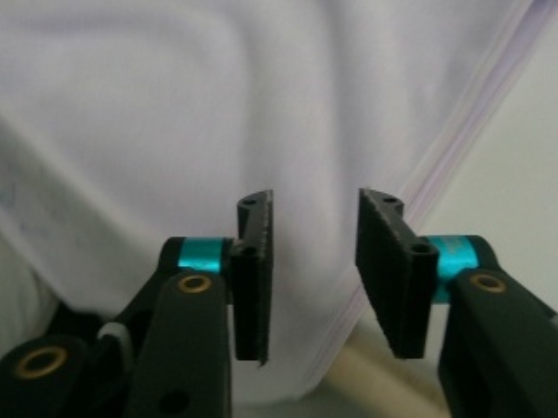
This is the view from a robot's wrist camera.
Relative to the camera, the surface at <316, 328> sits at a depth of 0.12 m.
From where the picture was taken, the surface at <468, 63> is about 0.18 m away.
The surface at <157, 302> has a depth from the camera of 0.06 m.
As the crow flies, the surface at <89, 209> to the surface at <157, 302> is 0.12 m.
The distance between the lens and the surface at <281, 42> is 0.20 m.
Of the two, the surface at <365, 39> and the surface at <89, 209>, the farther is the surface at <365, 39>.
